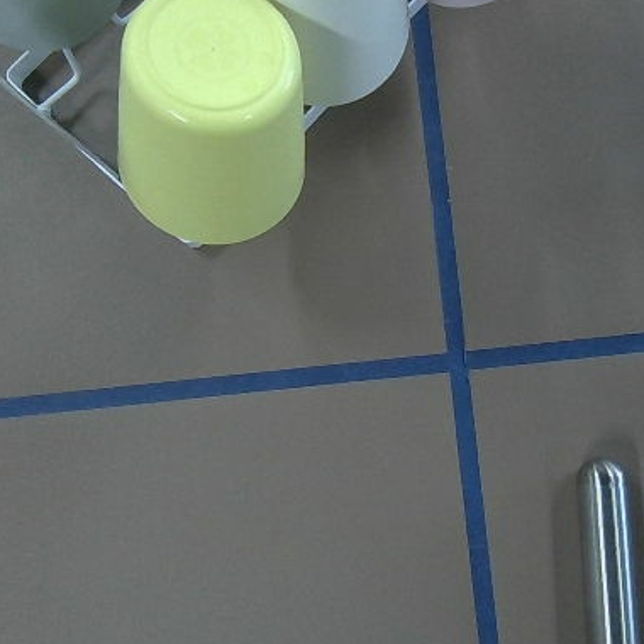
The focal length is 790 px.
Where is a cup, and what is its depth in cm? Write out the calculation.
Pixel: (210, 94)
Endpoints: (119, 111), (302, 111)
Span in pixels = 302 - 119 = 183 px
Real span ≈ 6.1 cm
Distance = focal length * real span / span in pixels = 790 * 6.1 / 183 = 26.3 cm
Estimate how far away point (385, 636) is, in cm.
39.0
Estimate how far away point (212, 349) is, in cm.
40.2
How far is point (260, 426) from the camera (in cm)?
39.9
